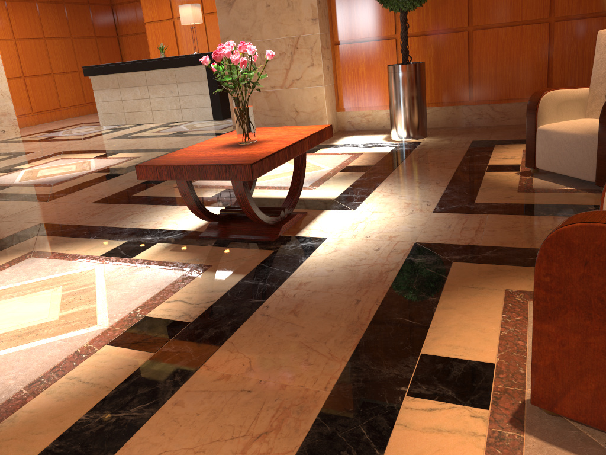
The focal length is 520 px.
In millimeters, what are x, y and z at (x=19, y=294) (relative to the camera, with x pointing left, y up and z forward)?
(1447, -446, 2673)

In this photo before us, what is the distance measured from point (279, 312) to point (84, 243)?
1.75m

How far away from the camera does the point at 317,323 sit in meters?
2.09

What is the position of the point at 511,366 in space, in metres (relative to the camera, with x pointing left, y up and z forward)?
(-0.67, -0.52, 1.69)

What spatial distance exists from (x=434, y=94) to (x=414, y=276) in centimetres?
412

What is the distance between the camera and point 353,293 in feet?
7.55

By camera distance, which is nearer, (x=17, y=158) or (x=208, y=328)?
(x=208, y=328)

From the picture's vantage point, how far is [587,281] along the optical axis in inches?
49.4

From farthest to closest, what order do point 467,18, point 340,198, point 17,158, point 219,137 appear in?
point 17,158, point 467,18, point 340,198, point 219,137

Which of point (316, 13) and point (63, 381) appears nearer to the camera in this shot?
point (63, 381)

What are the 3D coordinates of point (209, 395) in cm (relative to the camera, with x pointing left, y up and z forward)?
(31, -62, 171)

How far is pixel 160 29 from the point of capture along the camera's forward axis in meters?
11.7

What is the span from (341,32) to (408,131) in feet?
5.24

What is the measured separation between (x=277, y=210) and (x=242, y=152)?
0.50 meters

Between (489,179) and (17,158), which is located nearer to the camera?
(489,179)

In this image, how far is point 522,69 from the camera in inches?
221

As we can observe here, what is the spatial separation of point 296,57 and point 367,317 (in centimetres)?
471

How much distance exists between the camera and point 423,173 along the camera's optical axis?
419cm

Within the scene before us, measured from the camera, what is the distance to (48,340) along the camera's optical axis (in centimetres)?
217

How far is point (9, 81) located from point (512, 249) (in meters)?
11.7

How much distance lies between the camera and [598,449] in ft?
4.36

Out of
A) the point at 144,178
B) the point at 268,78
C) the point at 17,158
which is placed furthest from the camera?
the point at 17,158

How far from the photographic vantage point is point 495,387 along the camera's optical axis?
1.60 metres
